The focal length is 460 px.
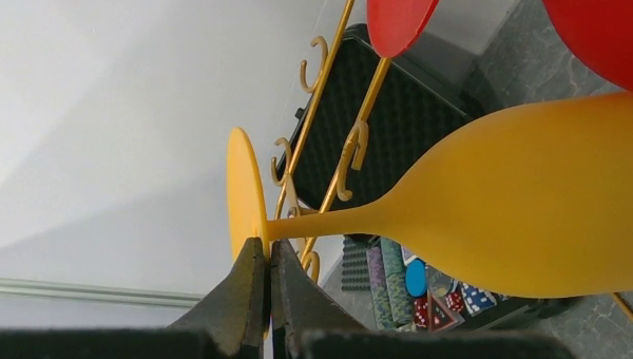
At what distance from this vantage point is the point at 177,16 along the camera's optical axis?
2.013 ft

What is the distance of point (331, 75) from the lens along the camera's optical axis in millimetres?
642

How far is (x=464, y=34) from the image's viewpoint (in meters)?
0.670

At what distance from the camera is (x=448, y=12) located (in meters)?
0.647

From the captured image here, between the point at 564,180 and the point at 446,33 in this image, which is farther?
the point at 446,33

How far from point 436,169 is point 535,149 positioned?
34mm

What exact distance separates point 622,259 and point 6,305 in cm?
117.2

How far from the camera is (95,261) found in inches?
38.67

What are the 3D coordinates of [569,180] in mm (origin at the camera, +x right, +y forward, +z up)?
(86, 163, 0)

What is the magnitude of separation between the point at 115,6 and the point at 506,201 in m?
0.594

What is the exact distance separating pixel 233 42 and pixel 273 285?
60.1cm

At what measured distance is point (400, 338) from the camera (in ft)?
0.112

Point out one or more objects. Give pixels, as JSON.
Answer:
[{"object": "rack hook", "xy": [345, 157]}, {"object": "yellow wine glass", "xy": [547, 205]}]

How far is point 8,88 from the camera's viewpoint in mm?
654

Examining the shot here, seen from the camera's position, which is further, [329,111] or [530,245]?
[329,111]

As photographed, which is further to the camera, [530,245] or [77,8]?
[77,8]

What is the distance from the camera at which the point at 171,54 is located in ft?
2.139

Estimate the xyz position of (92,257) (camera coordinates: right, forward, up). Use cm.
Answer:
(-50.0, 96.8, -17.3)
